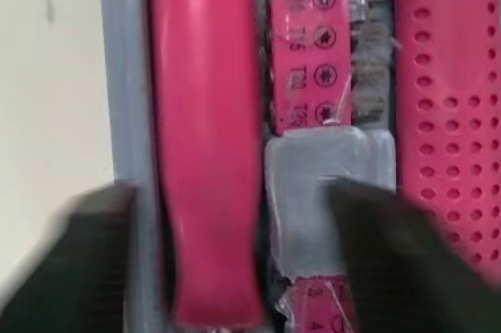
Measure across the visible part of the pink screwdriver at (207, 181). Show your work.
True size ≈ 2.1 cm
Endpoints: (161, 184), (259, 179)
Apparent size = sqrt((259 - 161)^2 + (184 - 179)^2) = 98 px
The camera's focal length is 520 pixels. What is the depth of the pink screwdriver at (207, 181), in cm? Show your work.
Depth = focal length * true size / apparent size = 520 * 2.1 / 98 = 11.1 cm
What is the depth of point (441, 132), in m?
0.10
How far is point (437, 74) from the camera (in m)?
0.10
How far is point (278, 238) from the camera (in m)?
0.11
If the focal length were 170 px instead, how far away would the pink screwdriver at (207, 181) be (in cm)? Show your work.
Depth = focal length * true size / apparent size = 170 * 2.1 / 98 = 3.6 cm
